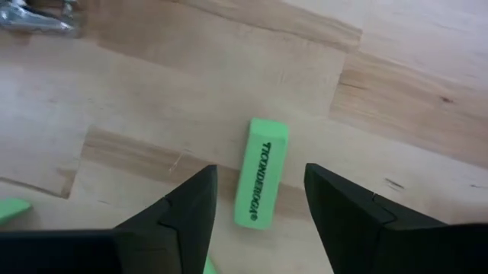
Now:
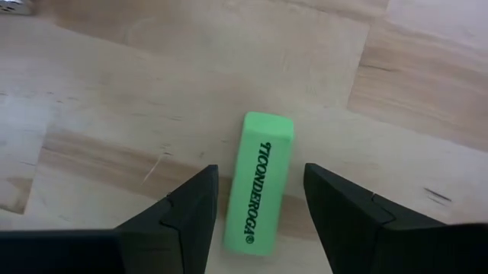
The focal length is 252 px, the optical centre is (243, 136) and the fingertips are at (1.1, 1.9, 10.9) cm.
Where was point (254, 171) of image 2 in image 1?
[258, 165]
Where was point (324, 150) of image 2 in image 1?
[311, 148]
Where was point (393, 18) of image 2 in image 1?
[364, 48]
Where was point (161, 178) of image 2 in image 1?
[183, 170]
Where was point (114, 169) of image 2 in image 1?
[145, 162]
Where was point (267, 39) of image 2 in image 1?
[267, 61]
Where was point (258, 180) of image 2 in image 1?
[260, 171]
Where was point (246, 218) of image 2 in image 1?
[251, 200]
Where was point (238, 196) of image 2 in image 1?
[244, 184]
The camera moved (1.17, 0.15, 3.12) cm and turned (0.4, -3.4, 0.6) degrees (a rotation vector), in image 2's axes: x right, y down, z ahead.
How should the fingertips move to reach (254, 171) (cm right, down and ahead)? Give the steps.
Same point in image 1: (258, 165)
Lens distortion: small
Corrected for the turn = (258, 165) rotated by (-0.4, 3.4, -0.6) degrees = (273, 167)
Parallax in x = 273 - 254 = 19 px
Pixels from centre = 273 - 243 = 30 px
Depth = (focal length * move right - pixels from centre * move ahead) / parallax = (252 * 1.17 - 30 * 3.12) / 19 = (294.84 - 93.6) / 19 = 201.24 / 19 = 10.6 cm
Right of the camera = (x - centre x) * depth / focal length = (254 - 243) * 10.6 / 252 = 0.5 cm
Down from the camera = (y - centre y) * depth / focal length = (171 - 136) * 10.6 / 252 = 1.5 cm
Offset = (right, down, depth) - fingertips = (0.5, 1.5, 10.6) - (1.1, 1.9, 10.9) = (-0.6, -0.4, -0.3) cm
Is that point where the fingertips would close? yes
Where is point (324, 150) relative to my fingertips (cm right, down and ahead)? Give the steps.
Same point in image 1: (311, 148)
Lens distortion: small
Corrected for the turn = (311, 148) rotated by (-0.4, 3.4, -0.6) degrees = (327, 149)
Parallax in x = 327 - 324 = 3 px, too small to triangulate
Depth: about 11.5 cm
Right of the camera = (x - centre x) * depth / focal length = (324 - 243) * 11.5 / 252 = 3.7 cm
Down from the camera = (y - centre y) * depth / focal length = (150 - 136) * 11.5 / 252 = 0.6 cm
Offset = (right, down, depth) - fingertips = (3.7, 0.6, 11.5) - (1.1, 1.9, 10.9) = (2.6, -1.3, 0.6) cm
Is that point where the fingertips would close? maybe
